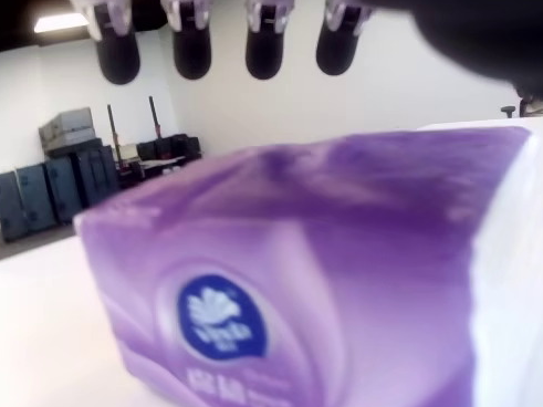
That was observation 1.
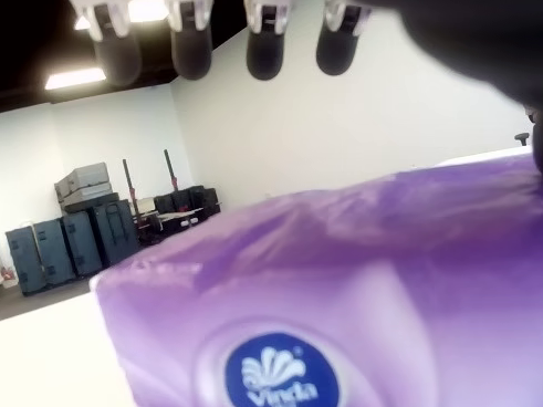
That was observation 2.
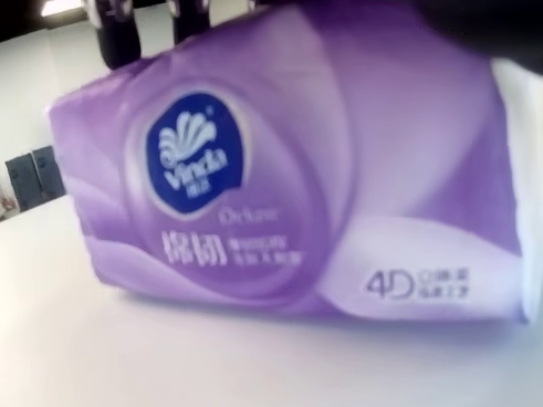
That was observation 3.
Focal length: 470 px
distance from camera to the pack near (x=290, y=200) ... 9.1 cm
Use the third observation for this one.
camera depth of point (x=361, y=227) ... 8.4 cm
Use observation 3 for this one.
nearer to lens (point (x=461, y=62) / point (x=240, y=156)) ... point (x=461, y=62)
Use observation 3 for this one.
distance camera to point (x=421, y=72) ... 7.0 cm
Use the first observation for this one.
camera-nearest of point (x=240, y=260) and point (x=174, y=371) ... point (x=240, y=260)
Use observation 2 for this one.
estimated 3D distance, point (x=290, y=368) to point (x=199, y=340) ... 2.5 cm
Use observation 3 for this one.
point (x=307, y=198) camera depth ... 8.9 cm
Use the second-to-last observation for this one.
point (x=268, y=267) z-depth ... 9.6 cm
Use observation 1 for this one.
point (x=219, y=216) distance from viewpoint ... 10.2 cm
